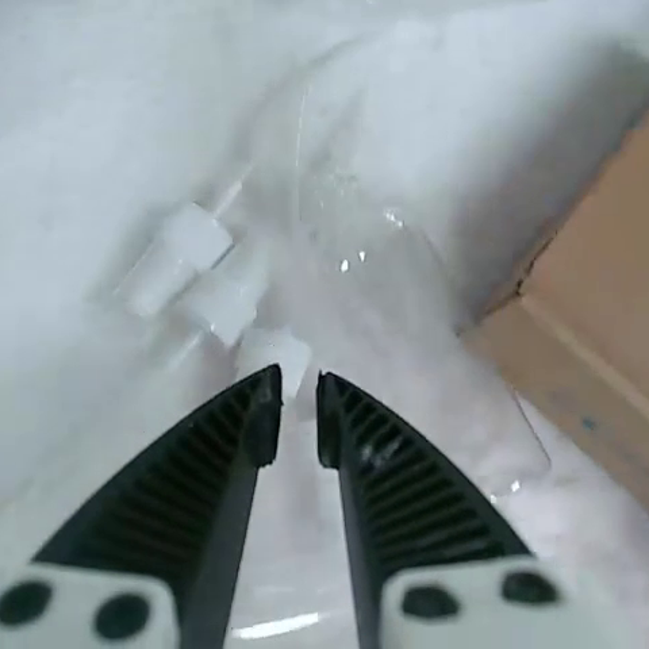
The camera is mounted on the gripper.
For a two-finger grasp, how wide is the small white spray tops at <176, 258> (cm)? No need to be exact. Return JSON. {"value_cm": 2}
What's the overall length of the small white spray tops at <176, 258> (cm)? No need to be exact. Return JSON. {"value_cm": 5}
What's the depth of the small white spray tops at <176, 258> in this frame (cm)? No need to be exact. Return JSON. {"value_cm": 23}
